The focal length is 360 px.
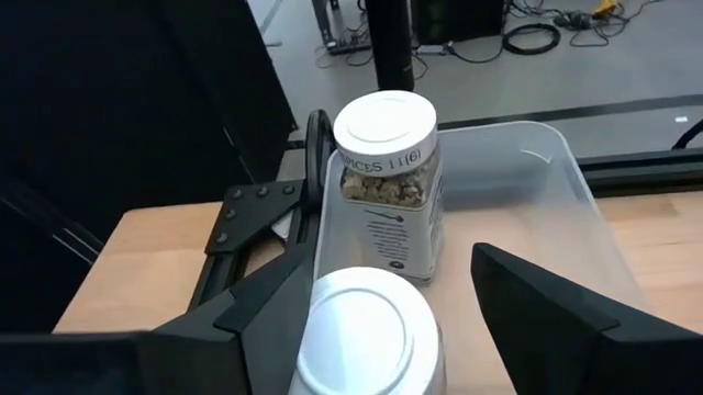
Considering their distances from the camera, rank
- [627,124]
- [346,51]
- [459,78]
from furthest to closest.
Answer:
[346,51] > [459,78] > [627,124]

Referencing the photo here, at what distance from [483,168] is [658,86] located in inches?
72.80

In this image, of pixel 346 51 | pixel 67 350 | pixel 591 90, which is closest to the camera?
pixel 67 350

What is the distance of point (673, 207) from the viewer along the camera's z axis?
0.217m

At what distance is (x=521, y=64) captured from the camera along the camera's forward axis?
5.930 ft

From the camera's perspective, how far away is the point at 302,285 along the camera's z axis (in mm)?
96

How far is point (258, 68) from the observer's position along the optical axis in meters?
1.445

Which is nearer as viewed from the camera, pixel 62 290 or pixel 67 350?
pixel 67 350

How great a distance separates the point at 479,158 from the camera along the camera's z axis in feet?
0.665

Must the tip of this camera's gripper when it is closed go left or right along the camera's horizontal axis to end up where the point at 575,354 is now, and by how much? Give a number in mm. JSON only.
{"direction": "right", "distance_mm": 29}

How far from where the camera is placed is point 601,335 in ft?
0.185

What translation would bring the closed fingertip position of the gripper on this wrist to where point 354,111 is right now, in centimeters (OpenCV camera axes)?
(-1.0, -5.9, 4.9)

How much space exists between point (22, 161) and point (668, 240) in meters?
0.901

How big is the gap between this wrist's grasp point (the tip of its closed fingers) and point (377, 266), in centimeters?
9.9

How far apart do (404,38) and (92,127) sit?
949 millimetres

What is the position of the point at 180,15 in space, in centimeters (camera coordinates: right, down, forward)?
(-48.2, -51.5, 98.0)

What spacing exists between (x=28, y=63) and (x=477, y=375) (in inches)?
33.93

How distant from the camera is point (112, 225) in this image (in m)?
0.816

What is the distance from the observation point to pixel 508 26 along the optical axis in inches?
81.37

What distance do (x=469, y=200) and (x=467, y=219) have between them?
0.013 m

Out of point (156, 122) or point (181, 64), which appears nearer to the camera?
point (156, 122)

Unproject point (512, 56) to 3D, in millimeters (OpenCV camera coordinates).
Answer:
(835, -764, 1868)

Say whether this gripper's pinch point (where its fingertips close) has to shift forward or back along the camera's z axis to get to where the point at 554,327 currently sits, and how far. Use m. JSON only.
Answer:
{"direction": "back", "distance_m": 0.042}

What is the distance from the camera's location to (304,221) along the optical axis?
241 mm

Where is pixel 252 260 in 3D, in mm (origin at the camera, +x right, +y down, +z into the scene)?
(-71, 41, 246)

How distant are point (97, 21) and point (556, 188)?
93.4 centimetres

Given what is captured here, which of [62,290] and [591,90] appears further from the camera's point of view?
[591,90]
